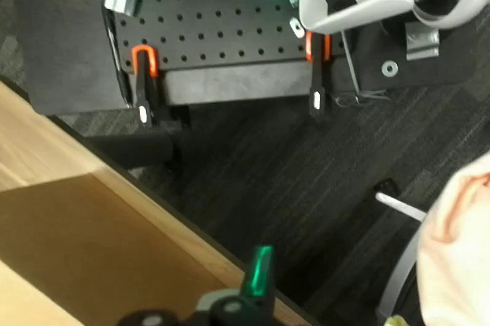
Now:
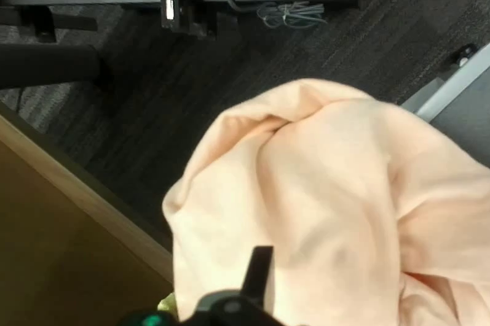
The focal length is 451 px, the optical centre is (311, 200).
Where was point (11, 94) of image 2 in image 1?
hidden
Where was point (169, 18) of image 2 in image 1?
[316, 107]
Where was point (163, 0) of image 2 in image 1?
[312, 93]
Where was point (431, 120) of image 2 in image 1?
out of view
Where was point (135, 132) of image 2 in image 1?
[201, 206]
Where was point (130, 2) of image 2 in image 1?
[273, 97]
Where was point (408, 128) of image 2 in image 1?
out of view
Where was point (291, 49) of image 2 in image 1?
[344, 123]
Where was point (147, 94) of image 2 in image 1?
[213, 172]
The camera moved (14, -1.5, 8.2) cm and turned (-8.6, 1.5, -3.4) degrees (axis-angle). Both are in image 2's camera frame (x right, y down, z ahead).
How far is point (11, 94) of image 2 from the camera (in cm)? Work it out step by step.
In image 1: hidden, so can't triangulate
Estimated depth ≈ 134.9 cm
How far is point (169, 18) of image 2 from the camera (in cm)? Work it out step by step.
In image 1: (316, 107)
Lens distortion: small
Without the rotation = (316, 107) rotated by (8.6, -1.5, 3.4) degrees = (312, 34)
Parallax in x = 312 - 169 = 143 px
Pixels from centre = 312 - 311 = 1 px
Depth = (focal length × move right - pixels from centre × move ahead) / parallax = (451 × 14 - 1 × 8.2) / 143 = (6314 - 8.2) / 143 = 6305.8 / 143 = 44.1 cm
